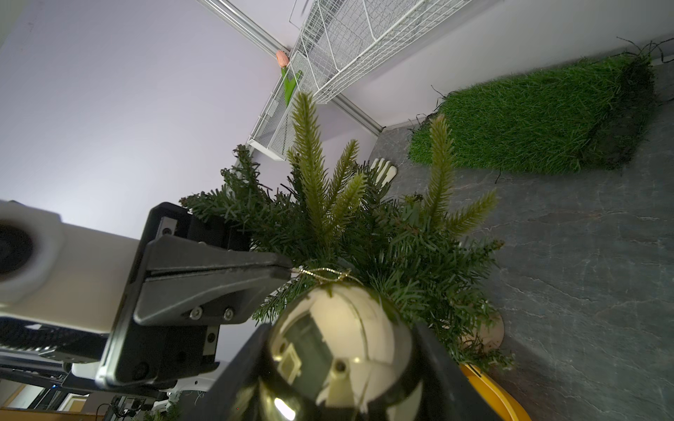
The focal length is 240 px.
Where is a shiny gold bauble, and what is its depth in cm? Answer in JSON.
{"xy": [342, 370], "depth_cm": 6.6}
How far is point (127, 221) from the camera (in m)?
0.67
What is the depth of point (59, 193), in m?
0.61
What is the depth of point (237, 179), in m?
0.19
